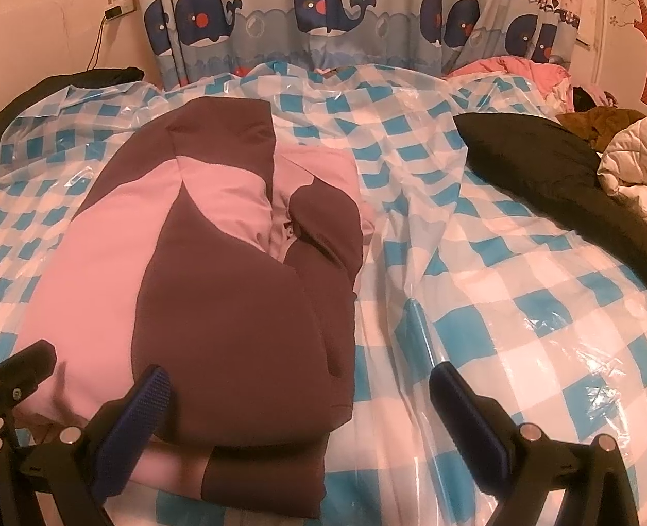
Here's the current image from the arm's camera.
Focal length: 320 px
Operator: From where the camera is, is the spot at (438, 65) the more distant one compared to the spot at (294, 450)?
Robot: Yes.
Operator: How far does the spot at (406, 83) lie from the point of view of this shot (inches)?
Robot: 29.9 in.
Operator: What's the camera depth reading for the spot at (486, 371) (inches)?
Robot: 9.6 in.
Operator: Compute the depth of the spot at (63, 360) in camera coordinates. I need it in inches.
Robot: 5.0 in.
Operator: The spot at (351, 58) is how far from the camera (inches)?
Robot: 36.0 in.
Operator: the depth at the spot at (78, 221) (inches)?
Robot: 8.8 in.
